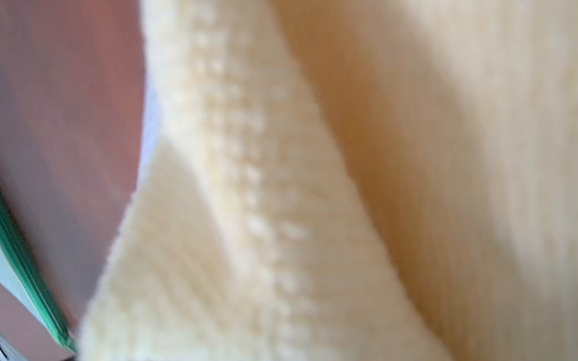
<question>Check whether the distance from the camera to pixel <28, 287> is below 200 mm.</question>
<answer>no</answer>
<question>Determine whether pixel <121, 60> is positioned at a distance of less than 200 mm from the camera.</question>
<answer>yes</answer>
<question>which is nearer, pixel <92, 106> or pixel <61, 240></question>
<answer>pixel <92, 106></answer>
<question>Tell me which of pixel <36, 240> and pixel <21, 100> sits nearer to the lens.</question>
<answer>pixel <21, 100></answer>
<question>If I'm looking through this camera, how far away is pixel <26, 162>?</question>
<answer>about 191 mm</answer>
